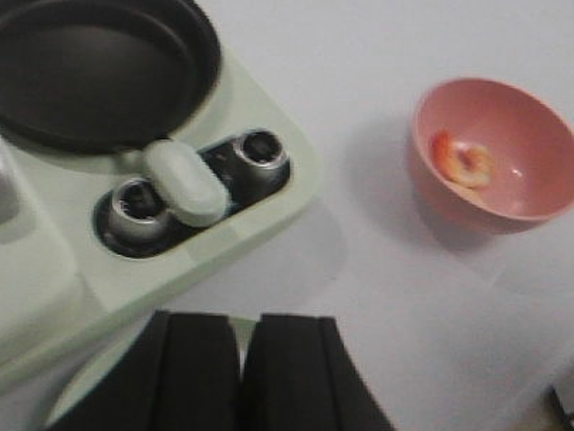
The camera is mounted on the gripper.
[request] How far off is the spot at (x=242, y=300) from whoever took this picture?
[reply] 45.7 cm
[request] How far off is the spot at (x=272, y=60) from whoever took this picture?
[reply] 59.8 cm
[request] How far off is the spot at (x=222, y=174) from whoever took this picture?
[reply] 43.3 cm
[request] How far off is the spot at (x=405, y=179) from whoever took this picture?
[reply] 55.8 cm
